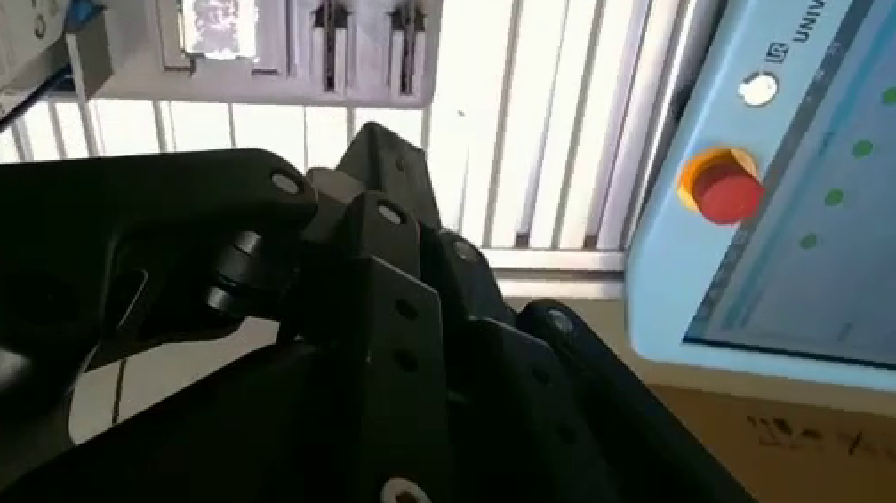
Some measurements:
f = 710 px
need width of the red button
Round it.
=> 0.03 meters
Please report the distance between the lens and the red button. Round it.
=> 0.33 meters
